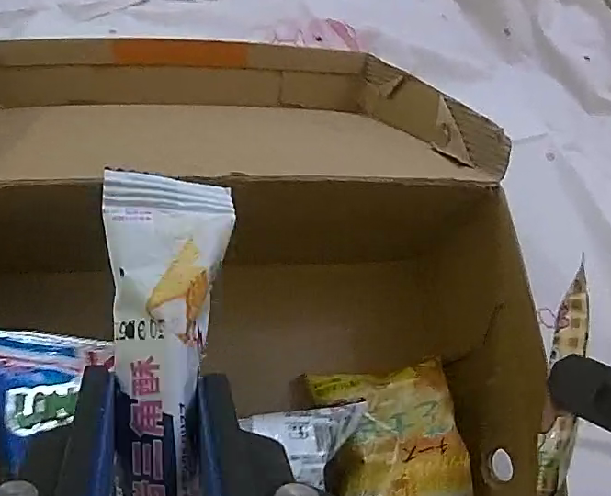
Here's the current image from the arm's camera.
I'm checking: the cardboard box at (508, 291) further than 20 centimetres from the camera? Yes.
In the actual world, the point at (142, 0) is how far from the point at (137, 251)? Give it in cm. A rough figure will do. 56 centimetres.
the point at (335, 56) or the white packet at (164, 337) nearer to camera The white packet at (164, 337).
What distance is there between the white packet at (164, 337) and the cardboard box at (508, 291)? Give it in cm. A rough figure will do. 24 centimetres.
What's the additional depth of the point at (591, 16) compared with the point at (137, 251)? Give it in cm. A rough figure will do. 63 centimetres.
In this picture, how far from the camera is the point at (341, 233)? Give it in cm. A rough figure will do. 32 centimetres.
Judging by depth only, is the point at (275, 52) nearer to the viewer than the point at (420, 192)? No.
